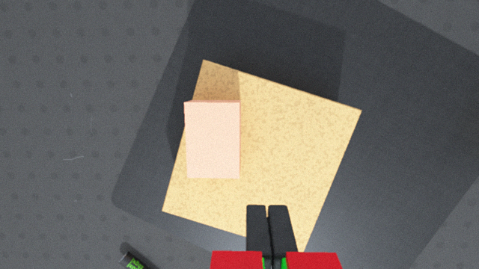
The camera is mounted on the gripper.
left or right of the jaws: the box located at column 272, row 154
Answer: The answer is right.
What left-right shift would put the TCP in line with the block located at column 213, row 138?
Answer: It comes to 3.0 centimeters to the left.
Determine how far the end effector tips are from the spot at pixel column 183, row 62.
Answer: Looks like 18.1 centimeters.
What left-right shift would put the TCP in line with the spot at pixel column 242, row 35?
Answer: 1.1 centimeters to the left, more or less.
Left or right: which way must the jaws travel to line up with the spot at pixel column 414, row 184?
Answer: Right, that's it.
